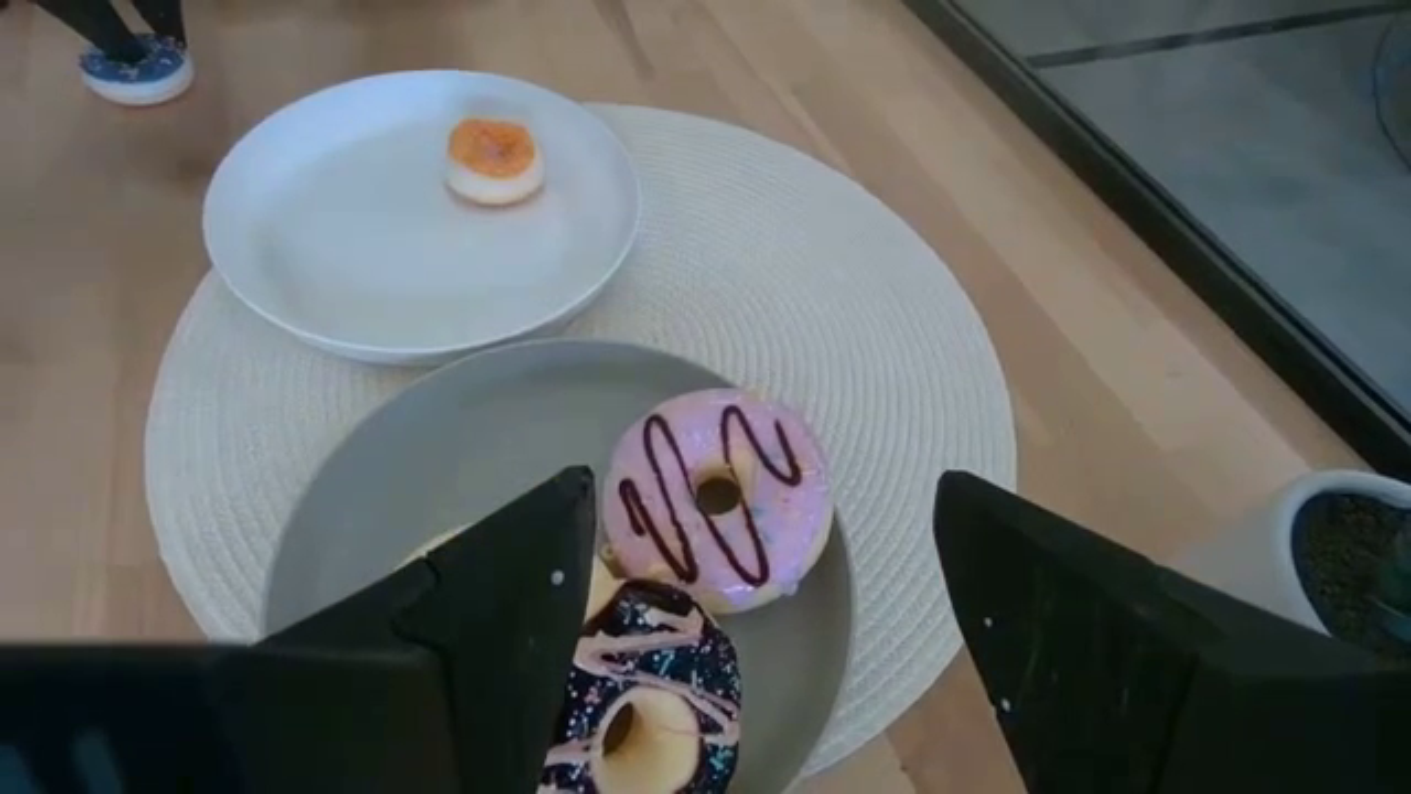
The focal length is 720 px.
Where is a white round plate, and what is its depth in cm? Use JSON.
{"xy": [331, 243], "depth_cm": 33.4}
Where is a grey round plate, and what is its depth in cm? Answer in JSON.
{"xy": [419, 477], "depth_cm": 26.4}
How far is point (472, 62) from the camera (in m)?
0.444
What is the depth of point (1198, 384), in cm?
35.4
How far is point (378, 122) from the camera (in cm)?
38.2
